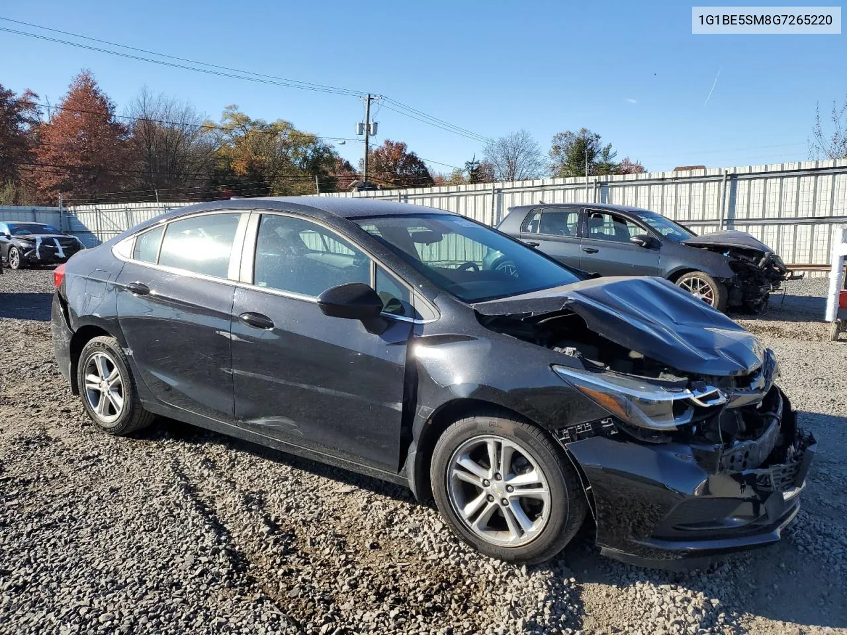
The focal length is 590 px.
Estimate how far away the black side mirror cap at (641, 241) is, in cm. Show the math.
Edge pixels: (629, 239), (657, 246)
True size ≈ 43.2 cm
Size in pixels = √((657 - 629)² + (246 - 239)²) = 29 px
Distance = focal length × true size / size in pixels = 590 × 43.2 / 29 = 878.9 cm
